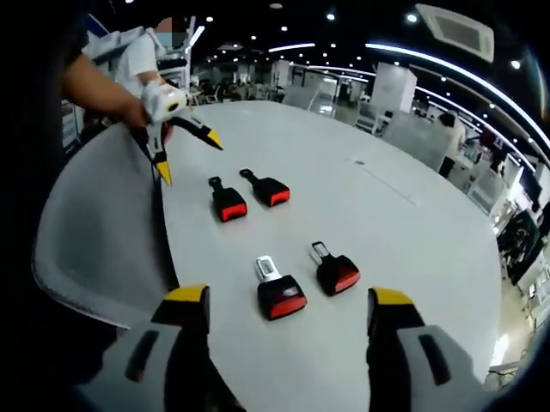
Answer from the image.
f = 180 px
Comparing the surface at column 404, row 99 with the surface at column 415, row 119, the nearer to the camera is the surface at column 415, row 119.
The camera's distance to the surface at column 136, row 126 is greater than its distance to the surface at column 293, row 326 by 0.053m.
Along the camera's viewing axis, the surface at column 298, row 291 is 0.198m out.
